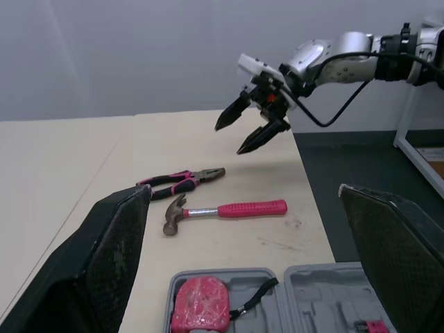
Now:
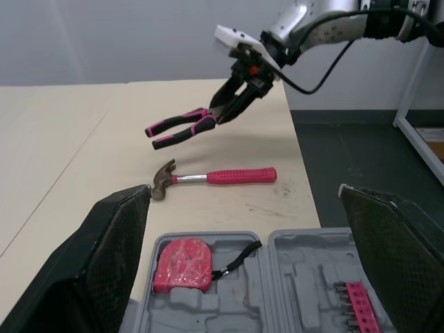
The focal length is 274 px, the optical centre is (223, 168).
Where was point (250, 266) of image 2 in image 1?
[267, 305]
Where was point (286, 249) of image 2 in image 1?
[302, 285]
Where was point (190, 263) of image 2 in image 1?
[207, 303]
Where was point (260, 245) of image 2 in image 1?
[276, 283]
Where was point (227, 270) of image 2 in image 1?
[244, 310]
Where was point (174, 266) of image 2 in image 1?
[191, 306]
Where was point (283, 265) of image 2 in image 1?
[301, 303]
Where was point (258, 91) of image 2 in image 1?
moved
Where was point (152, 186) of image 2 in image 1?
[163, 221]
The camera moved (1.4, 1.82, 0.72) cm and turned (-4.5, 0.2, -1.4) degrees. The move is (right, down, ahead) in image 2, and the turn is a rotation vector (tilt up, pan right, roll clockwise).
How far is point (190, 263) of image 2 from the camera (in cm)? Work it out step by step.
Same point in image 1: (207, 303)
Lens distortion: small
With the camera's turn undone = (207, 303) rotated by (4.5, -0.2, 1.4) degrees = (204, 277)
Disparity in x = 204 − 190 = 14 px
Pixels from centre = 204 − 223 = -19 px
Depth = (focal length × move right − pixels from centre × move ahead) / disparity = (274 × 1.4 − (-19) × 0.72) / 14 = (383.6 − (-13.68)) / 14 = 397.28 / 14 = 28.4 cm
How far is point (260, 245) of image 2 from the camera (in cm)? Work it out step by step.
Same point in image 1: (276, 283)
Lens distortion: small
With the camera's turn undone = (276, 283) rotated by (4.5, -0.2, 1.4) degrees = (271, 260)
Disparity in y = 260 − 245 = 15 px
Pixels from centre = 260 − 168 = 92 px
Depth = (focal length × move down − pixels from centre × move ahead) / disparity = (274 × 1.82 − 92 × 0.72) / 15 = (498.68 − 66.24) / 15 = 432.44 / 15 = 28.8 cm
